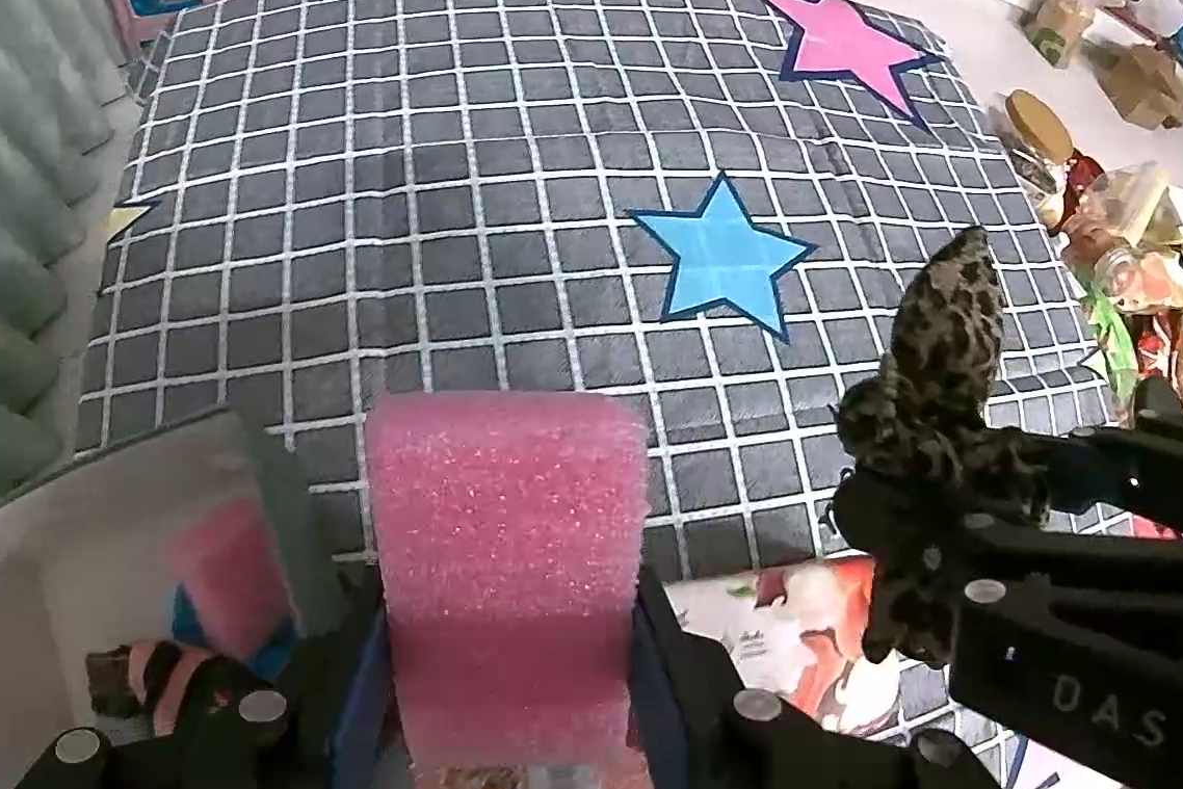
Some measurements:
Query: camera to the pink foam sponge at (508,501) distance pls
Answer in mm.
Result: About 99 millimetres.
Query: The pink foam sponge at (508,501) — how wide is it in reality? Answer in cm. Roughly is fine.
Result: About 4 centimetres.
